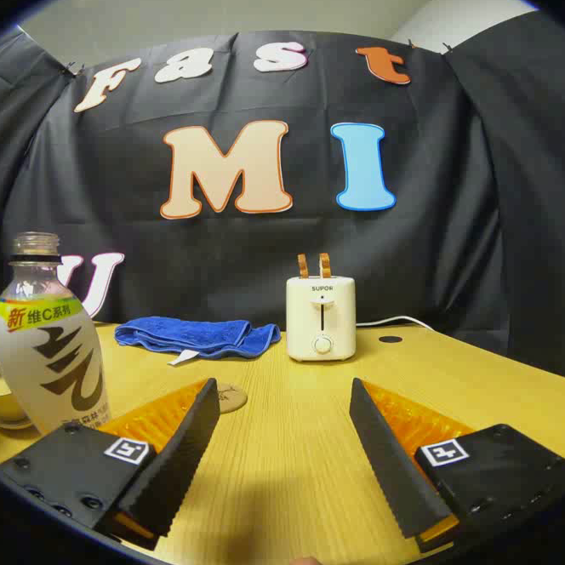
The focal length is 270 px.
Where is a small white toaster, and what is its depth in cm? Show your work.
Position in the image: (321, 299)
Opposite edges: (286, 307), (355, 307)
Size in the image = 355 - 286 = 69 px
Physical size ~ 13.9 cm
Depth = focal length * physical size / size in the image = 270 * 13.9 / 69 = 54.4 cm
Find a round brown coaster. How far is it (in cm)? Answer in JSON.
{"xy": [231, 394], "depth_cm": 35.9}
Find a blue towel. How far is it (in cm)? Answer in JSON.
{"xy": [219, 339], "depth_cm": 59.9}
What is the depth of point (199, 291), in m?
0.82
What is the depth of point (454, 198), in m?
0.78
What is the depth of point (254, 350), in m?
0.57
